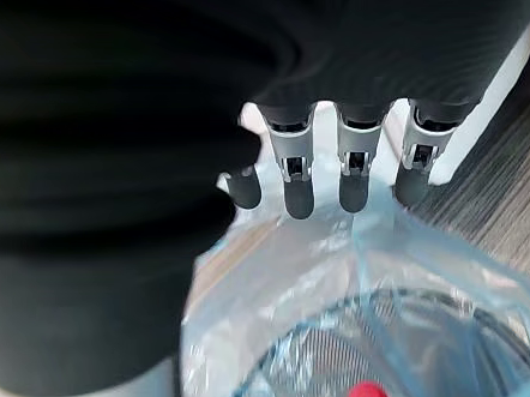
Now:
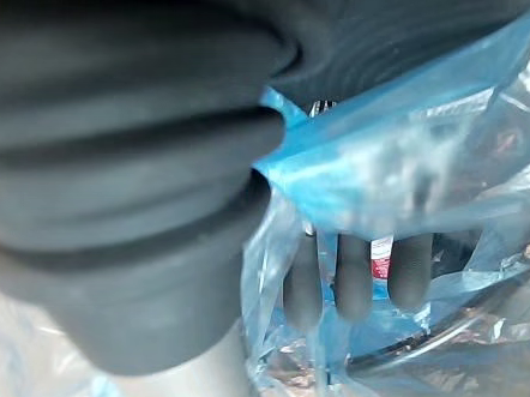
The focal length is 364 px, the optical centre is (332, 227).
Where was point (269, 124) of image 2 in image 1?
on the gripper
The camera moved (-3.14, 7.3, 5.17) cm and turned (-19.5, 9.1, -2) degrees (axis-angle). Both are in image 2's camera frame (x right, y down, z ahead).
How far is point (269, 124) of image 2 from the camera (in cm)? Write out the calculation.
Match in image 1: it moves with the camera, so can't triangulate
Depth by eye: about 6.7 cm
